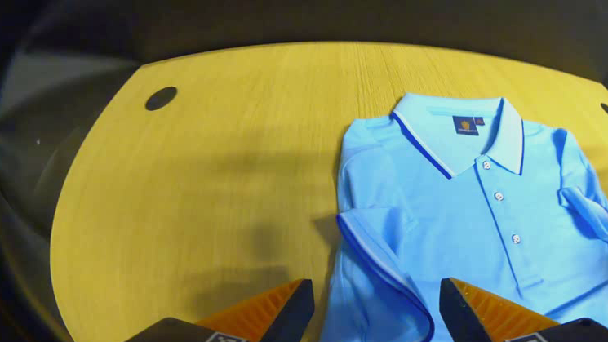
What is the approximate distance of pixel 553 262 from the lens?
0.136 meters

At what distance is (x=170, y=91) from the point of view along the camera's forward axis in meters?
0.354

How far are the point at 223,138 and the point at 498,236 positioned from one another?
29.2 centimetres

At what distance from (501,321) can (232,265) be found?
0.607 feet

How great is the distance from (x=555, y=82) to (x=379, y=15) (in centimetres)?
38.0

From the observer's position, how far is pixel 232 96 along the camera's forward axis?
322mm

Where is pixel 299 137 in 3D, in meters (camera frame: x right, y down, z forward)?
(-0.005, -0.039, 0.267)

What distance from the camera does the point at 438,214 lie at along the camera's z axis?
7.53 inches

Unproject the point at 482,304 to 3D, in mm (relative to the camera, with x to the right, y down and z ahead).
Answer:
(75, 72, 83)

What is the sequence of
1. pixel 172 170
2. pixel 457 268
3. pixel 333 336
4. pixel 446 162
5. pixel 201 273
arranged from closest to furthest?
pixel 333 336 → pixel 457 268 → pixel 201 273 → pixel 446 162 → pixel 172 170

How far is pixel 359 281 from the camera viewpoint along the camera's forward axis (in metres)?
0.157

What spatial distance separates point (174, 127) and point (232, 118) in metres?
0.083

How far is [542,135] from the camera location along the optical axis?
0.224 metres

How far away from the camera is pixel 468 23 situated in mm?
287

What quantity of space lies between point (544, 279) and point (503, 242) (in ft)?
0.195

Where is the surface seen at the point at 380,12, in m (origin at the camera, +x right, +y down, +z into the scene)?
(0.093, -0.265, 0.306)

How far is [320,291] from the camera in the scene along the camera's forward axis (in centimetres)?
17.1

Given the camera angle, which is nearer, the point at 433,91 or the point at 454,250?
the point at 454,250

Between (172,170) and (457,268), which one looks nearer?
(457,268)

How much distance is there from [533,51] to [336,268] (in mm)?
533

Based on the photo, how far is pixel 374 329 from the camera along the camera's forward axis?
0.136m

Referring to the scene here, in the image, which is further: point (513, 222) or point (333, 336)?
point (513, 222)

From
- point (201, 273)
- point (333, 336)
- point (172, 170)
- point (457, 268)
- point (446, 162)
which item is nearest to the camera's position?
point (333, 336)
